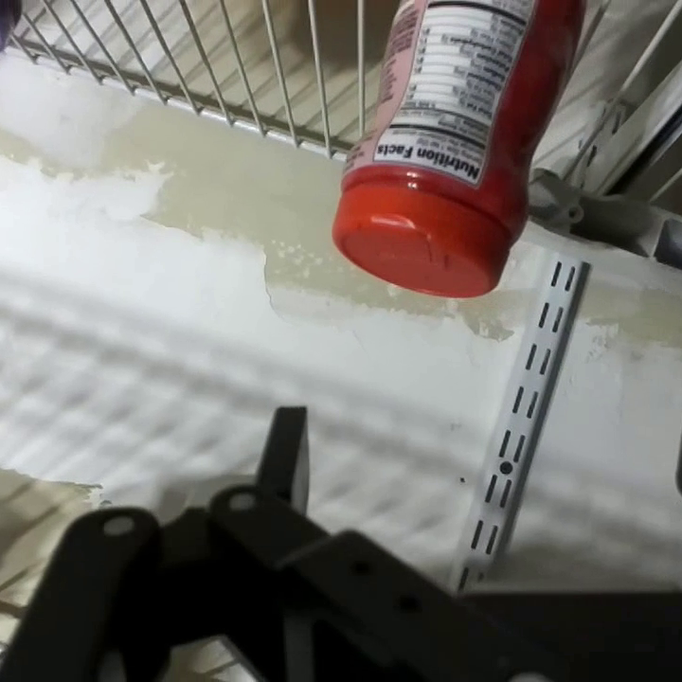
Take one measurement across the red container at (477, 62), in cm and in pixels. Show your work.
Physical span: about 5.6 cm
Edges: (378, 109), (532, 155)
Span in pixels = sqrt((532 - 378)^2 + (155 - 109)^2) = 161 px
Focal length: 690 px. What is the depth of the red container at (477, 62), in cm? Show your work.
Distance from the camera = focal length * physical span / span in pixels = 690 * 5.6 / 161 = 24.0 cm
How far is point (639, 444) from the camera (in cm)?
47.7
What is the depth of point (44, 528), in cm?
47.2
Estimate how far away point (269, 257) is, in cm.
50.9
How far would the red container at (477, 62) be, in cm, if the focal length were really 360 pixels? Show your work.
Distance from the camera = focal length * physical span / span in pixels = 360 * 5.6 / 161 = 12.5 cm
